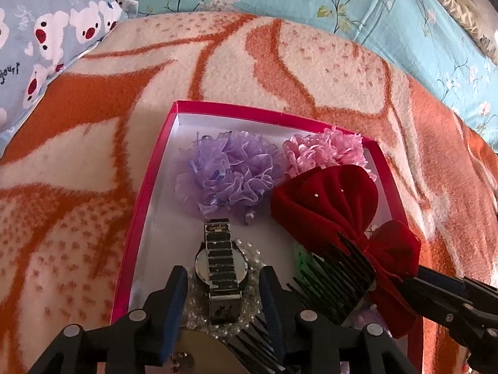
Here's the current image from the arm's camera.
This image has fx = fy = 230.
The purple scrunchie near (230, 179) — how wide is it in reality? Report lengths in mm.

67 mm

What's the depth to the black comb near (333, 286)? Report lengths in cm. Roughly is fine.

12 cm

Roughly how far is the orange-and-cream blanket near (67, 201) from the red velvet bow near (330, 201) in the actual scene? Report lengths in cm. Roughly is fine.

20 cm

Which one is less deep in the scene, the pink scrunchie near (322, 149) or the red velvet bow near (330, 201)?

The red velvet bow

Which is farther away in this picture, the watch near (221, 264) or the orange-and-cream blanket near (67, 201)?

The orange-and-cream blanket

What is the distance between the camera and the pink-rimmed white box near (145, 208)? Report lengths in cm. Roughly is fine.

14 cm

